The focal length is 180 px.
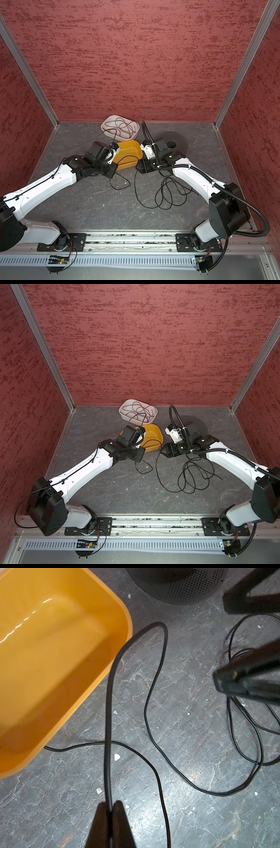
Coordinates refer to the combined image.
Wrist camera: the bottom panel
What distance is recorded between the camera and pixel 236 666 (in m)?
0.103

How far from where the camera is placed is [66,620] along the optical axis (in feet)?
0.850

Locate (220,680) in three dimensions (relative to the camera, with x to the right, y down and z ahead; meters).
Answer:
(0.044, -0.014, 0.112)

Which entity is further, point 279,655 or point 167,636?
point 167,636

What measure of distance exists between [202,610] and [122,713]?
218 millimetres

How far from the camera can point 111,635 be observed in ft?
0.873

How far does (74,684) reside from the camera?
248mm

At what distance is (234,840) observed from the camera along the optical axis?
283 mm

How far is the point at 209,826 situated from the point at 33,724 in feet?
0.920

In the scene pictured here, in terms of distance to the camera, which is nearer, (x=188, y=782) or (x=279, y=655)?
(x=279, y=655)

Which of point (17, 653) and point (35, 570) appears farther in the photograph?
point (17, 653)

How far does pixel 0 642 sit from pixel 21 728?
118mm

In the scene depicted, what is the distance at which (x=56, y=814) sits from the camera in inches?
8.71

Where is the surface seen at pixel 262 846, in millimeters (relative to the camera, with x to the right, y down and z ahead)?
(172, 186, 294)

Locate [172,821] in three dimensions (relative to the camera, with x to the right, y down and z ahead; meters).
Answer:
(0.042, 0.148, 0.262)

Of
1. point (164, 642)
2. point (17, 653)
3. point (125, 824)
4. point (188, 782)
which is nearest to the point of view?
point (125, 824)

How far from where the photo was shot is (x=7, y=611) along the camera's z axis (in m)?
0.214

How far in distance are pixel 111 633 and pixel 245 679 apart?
20.5cm

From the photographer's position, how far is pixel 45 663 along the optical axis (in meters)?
0.241

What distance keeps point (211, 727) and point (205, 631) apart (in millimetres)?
150

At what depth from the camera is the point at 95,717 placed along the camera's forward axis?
0.254m

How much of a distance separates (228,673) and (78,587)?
22.7 centimetres

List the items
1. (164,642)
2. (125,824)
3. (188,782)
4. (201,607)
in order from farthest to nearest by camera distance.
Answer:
(201,607)
(164,642)
(188,782)
(125,824)
